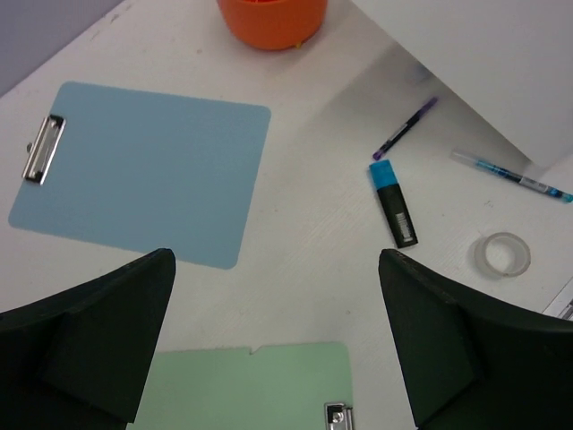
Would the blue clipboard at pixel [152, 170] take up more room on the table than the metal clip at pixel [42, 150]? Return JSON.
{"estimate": "yes"}
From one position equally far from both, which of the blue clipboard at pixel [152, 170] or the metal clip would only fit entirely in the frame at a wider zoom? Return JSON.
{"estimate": "the blue clipboard"}
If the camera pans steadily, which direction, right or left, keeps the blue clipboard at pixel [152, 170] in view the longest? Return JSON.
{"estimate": "left"}
